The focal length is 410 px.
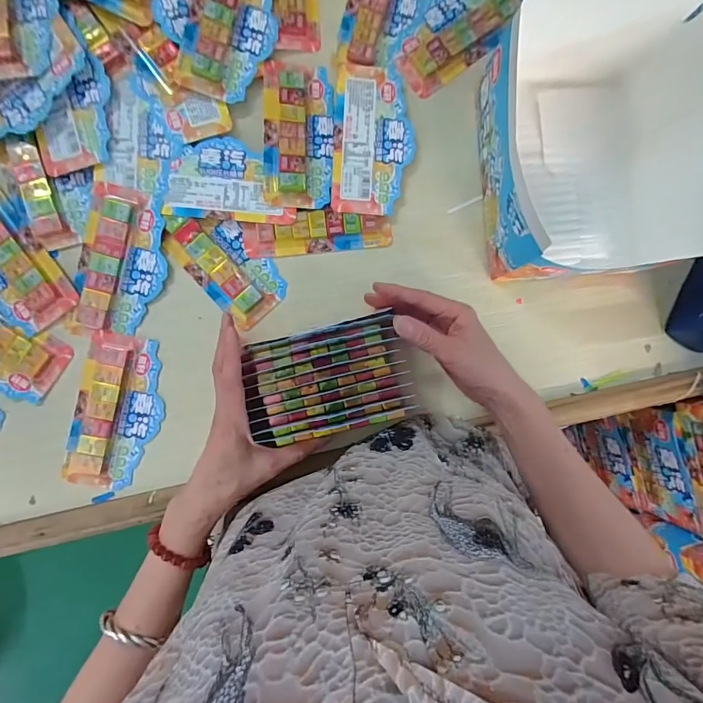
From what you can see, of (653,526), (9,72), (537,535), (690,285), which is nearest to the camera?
(537,535)

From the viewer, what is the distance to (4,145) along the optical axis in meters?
0.377

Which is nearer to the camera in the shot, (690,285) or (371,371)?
(371,371)

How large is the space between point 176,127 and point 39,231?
16.1 cm

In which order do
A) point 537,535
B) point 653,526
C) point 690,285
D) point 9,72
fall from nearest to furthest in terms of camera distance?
point 537,535, point 9,72, point 690,285, point 653,526

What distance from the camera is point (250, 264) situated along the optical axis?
40.7 cm

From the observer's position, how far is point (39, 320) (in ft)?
1.266

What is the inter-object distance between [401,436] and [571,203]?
0.294 m

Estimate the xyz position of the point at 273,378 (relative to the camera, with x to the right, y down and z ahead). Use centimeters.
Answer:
(-7.0, 2.5, 36.9)

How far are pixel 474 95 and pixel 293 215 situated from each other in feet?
0.740

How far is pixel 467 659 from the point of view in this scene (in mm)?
164

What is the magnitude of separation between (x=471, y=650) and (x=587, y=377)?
34.5 centimetres

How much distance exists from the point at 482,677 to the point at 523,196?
1.029ft

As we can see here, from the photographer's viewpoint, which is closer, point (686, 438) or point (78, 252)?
point (78, 252)

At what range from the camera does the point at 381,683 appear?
15.4 cm

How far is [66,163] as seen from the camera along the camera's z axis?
15.08 inches

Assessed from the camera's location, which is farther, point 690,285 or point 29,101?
point 690,285

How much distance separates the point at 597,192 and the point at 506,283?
156 millimetres

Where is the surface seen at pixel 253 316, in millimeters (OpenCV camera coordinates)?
(-96, -35, 404)

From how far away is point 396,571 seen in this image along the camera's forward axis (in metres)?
0.212

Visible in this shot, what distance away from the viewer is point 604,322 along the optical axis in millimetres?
435

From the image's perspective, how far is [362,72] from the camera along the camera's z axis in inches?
16.04

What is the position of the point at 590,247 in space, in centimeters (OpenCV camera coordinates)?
(24.9, -10.8, 42.7)
